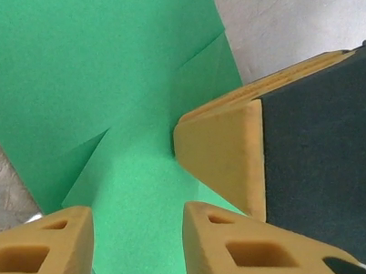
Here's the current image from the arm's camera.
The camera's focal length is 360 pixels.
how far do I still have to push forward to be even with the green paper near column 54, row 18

3.3 centimetres.

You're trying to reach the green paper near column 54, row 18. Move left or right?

Left.

